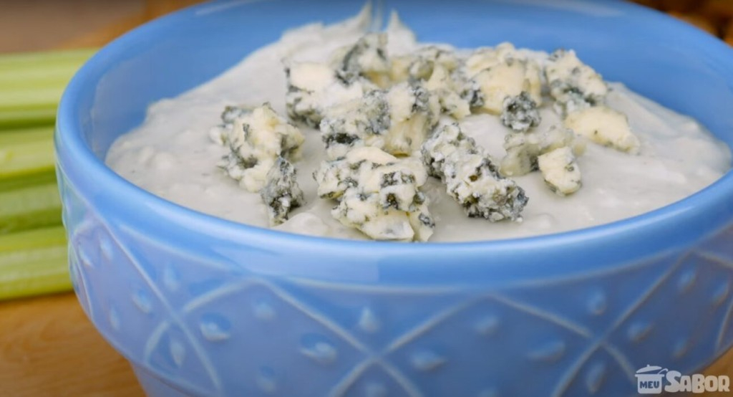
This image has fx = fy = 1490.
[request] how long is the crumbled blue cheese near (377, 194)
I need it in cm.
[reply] Roughly 2.3 centimeters.
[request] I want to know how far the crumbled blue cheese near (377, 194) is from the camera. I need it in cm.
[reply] It's about 27.1 centimeters away.
